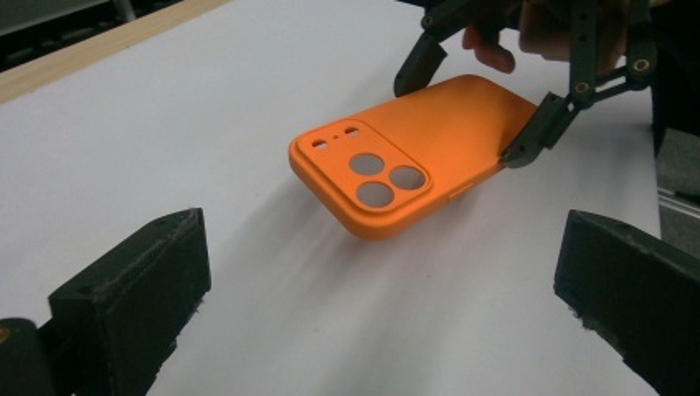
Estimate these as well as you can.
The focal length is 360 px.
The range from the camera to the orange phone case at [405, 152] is 185 millimetres.
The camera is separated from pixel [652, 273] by 66 millimetres.
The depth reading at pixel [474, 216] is 250 millimetres.
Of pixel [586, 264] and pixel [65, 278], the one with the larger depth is pixel [65, 278].
